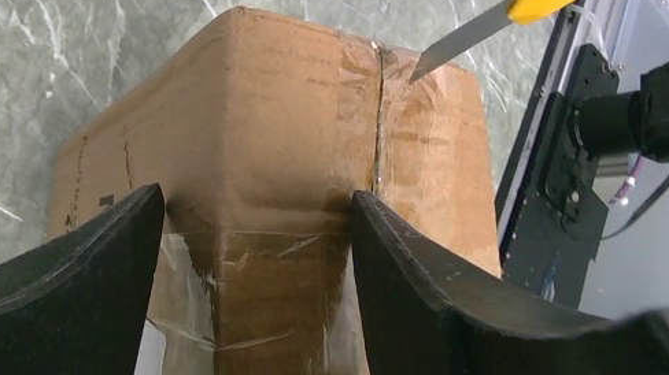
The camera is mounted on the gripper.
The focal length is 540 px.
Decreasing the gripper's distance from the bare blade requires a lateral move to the right.
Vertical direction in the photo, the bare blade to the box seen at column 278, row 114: down.
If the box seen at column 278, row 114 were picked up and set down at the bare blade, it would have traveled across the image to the right.
